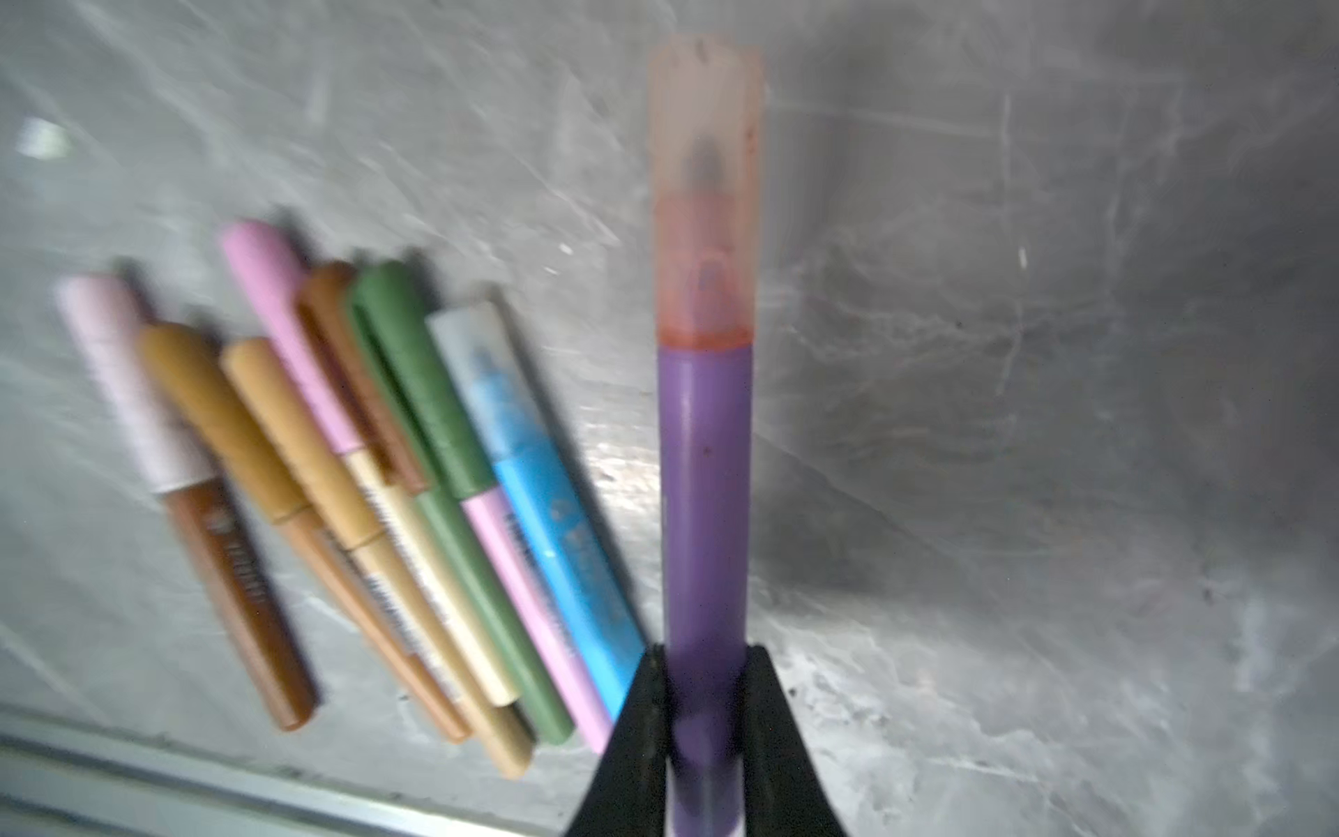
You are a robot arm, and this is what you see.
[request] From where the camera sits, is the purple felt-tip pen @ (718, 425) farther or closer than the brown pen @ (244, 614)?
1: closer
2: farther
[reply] 1: closer
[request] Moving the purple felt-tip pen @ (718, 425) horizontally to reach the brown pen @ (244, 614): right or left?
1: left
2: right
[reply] 1: left
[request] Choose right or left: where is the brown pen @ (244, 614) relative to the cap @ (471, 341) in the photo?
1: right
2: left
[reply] 2: left
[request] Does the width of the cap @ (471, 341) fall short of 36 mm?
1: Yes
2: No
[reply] 1: Yes
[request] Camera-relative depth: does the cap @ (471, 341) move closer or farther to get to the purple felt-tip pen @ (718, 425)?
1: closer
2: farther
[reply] 1: closer
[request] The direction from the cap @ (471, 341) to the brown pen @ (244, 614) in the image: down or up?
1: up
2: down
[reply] 2: down
